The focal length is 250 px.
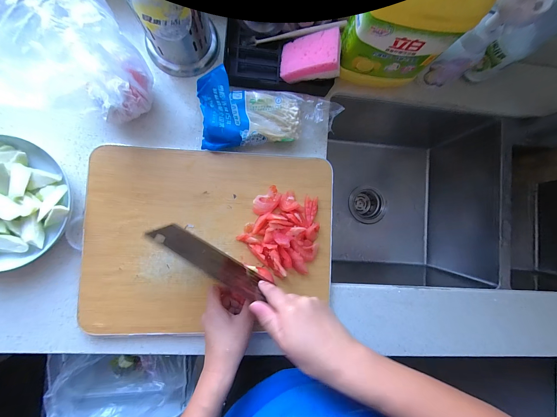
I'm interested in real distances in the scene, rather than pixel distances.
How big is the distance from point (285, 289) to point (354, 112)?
542 millimetres

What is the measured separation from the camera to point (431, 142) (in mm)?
680

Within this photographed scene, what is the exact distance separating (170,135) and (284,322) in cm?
35.1

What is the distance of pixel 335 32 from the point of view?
0.374 m

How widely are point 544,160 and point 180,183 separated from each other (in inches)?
28.54

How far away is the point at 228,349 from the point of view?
1.049ft

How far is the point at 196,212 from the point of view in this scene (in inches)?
16.07

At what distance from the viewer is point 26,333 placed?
0.390 metres

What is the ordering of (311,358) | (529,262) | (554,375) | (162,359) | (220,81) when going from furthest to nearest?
(529,262), (554,375), (162,359), (220,81), (311,358)

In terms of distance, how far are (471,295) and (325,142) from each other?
0.407m

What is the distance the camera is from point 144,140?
0.427m

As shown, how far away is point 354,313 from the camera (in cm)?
44.5

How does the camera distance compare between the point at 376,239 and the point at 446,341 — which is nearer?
the point at 446,341

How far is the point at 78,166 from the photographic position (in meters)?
0.405

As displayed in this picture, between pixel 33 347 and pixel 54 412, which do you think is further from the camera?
pixel 54 412

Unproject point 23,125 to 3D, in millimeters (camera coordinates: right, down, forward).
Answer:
(-415, -135, 405)

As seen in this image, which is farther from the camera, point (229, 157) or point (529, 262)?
point (529, 262)

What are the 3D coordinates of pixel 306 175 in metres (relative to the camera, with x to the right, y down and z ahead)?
(0.049, -0.057, 0.432)

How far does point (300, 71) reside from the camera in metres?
0.396

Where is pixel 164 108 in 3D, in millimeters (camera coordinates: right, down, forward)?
(-195, -171, 426)

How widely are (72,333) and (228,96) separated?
1.458 feet

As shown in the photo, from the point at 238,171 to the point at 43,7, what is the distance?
10.62 inches

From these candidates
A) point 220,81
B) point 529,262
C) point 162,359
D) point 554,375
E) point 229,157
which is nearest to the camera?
point 220,81
